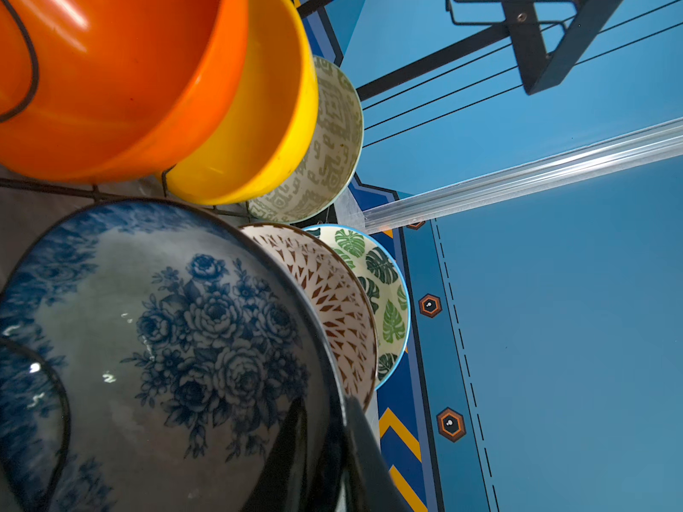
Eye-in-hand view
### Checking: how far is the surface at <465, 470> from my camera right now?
475 mm

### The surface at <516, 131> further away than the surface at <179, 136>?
Yes

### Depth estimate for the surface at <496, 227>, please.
616 mm

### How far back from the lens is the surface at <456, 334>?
562 mm

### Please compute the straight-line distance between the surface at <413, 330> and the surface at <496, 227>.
265 mm

